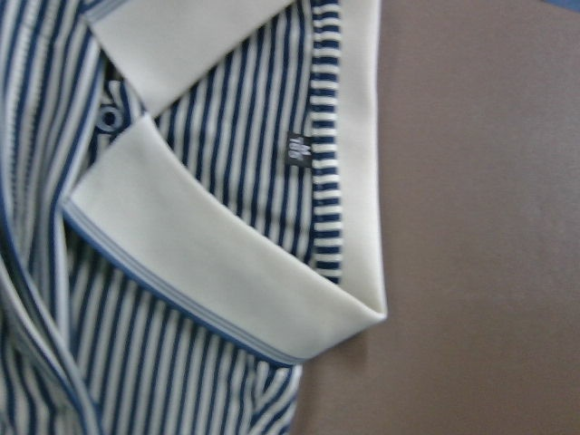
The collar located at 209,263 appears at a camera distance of 6 in.
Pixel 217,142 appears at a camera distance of 7 in.
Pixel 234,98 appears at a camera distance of 7 in.
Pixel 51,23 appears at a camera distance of 6 in.
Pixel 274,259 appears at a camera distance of 7 in.
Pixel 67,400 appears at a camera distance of 6 in.
